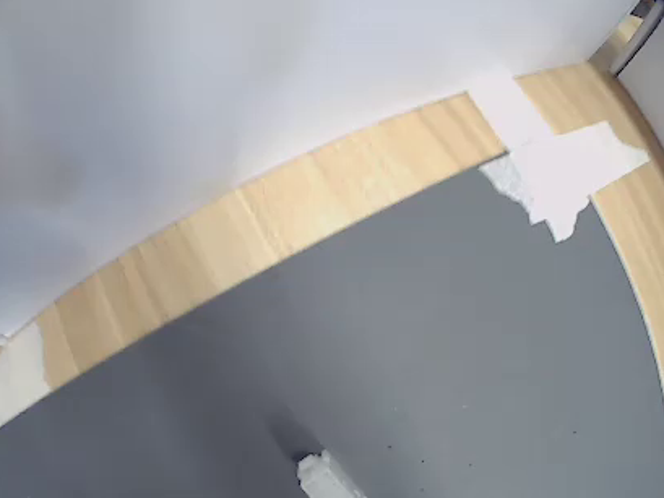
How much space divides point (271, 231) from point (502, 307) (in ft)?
0.28

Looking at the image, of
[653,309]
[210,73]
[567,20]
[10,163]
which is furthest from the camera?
[653,309]

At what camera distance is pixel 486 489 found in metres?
0.14

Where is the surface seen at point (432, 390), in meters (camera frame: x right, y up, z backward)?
(0.034, -0.046, -0.146)

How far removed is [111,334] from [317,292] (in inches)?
3.03

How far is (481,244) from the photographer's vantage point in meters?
0.16

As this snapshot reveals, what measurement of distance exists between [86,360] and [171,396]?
3.8cm

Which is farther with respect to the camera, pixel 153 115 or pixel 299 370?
pixel 299 370

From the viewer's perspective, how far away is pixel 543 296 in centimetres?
15.6

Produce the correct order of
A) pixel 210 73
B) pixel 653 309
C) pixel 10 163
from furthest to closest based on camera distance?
pixel 653 309 → pixel 210 73 → pixel 10 163

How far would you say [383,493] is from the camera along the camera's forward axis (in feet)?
0.45

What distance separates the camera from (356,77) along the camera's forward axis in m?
0.13

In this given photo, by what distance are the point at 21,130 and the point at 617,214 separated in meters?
0.22

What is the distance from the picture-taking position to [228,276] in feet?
0.51

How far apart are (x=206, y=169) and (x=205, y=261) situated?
0.04m

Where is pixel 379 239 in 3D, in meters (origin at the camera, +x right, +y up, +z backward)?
(0.016, 0.003, -0.159)

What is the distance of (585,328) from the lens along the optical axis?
0.502 ft

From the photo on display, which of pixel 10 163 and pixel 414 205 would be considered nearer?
pixel 10 163

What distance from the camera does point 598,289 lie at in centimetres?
15.8

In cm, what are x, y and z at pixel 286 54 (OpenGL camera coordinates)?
(-1.1, 4.8, -9.9)

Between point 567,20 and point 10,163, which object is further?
point 567,20

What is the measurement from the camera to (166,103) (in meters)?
0.09

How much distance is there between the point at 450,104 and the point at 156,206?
122 mm
